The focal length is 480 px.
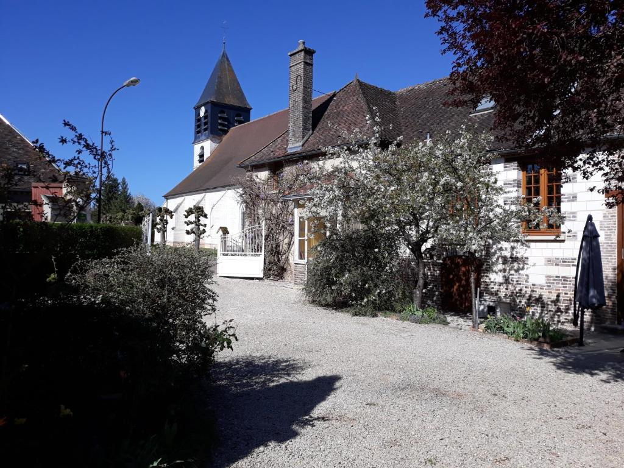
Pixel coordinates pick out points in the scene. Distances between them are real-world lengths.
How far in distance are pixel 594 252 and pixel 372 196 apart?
4.15 meters

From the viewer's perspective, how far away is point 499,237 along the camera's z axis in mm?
9062

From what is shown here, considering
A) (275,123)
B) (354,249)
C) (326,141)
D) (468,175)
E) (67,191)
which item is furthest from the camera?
(275,123)

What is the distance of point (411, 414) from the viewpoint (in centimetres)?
461

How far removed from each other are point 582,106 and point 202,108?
3621 centimetres

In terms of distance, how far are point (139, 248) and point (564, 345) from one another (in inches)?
277

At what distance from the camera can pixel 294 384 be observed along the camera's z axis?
217 inches

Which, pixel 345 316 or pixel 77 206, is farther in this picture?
pixel 345 316

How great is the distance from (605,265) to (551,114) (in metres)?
6.24

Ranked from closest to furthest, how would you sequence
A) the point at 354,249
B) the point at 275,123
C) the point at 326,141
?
1. the point at 354,249
2. the point at 326,141
3. the point at 275,123

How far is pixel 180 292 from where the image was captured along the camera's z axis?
5.04m

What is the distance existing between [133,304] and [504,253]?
9.13m

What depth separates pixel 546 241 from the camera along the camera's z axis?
1082cm

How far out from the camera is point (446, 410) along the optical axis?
4.75m

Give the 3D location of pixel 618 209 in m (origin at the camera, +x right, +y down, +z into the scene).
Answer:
(6.25, -0.49, 9.79)

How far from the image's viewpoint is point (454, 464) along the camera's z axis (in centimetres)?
368

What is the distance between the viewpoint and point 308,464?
11.8 feet

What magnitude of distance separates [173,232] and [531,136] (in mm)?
29699

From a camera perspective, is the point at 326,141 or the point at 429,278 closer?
the point at 429,278

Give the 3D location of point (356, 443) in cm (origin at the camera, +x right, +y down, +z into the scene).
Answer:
(37, 173, 396)

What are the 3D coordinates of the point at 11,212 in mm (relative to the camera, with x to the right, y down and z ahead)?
(-1940, -140, 3100)

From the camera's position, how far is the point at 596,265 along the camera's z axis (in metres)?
8.25

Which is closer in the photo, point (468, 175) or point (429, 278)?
point (468, 175)
